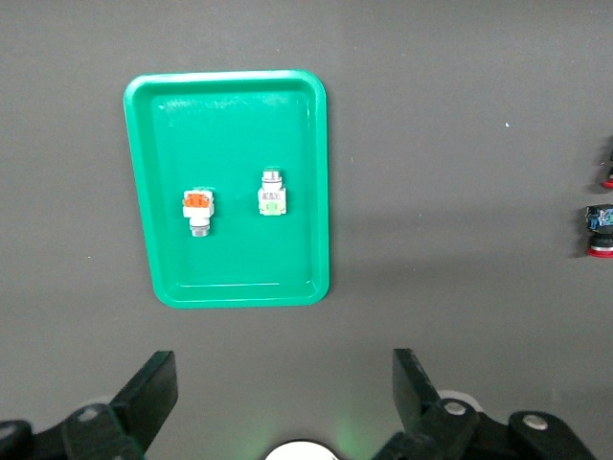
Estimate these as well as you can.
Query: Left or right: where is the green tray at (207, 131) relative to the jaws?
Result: left
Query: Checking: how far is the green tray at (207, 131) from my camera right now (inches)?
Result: 20.3
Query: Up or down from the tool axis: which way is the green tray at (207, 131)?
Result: up
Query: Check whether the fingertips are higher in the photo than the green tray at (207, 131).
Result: no
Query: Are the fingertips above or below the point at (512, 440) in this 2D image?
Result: above
